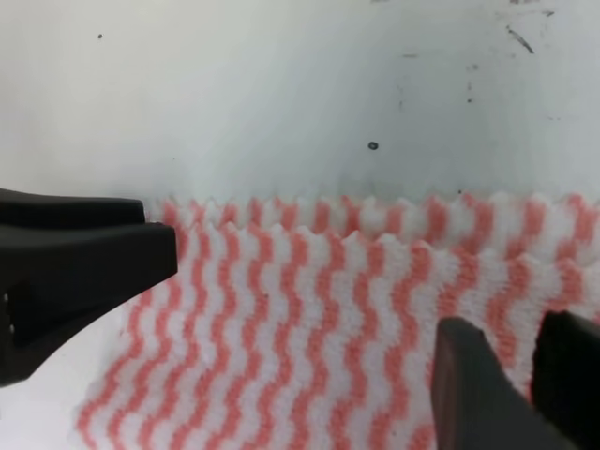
Nearer to camera: the spot at pixel (x=383, y=190), or the spot at pixel (x=241, y=37)?
the spot at pixel (x=383, y=190)

Guess how far the spot at pixel (x=512, y=125) is from the lens. In mm, please.
approximately 188 mm

In the actual world, the spot at pixel (x=512, y=125) is how far from the spot at pixel (x=223, y=431) in mm?
approximately 137 mm

Which of the spot at pixel (x=223, y=431) or the spot at pixel (x=278, y=102) is the shorter distance from the camera?
the spot at pixel (x=223, y=431)

How far does the spot at pixel (x=174, y=349) lie from the point of view of this shot in mm?
approximately 205 mm

Does the spot at pixel (x=346, y=158) fall at a range of less than 100 mm from the camera?
no

what is distance between the spot at pixel (x=174, y=349) and the spot at pixel (x=346, y=158)
In mm, please.
approximately 94 mm

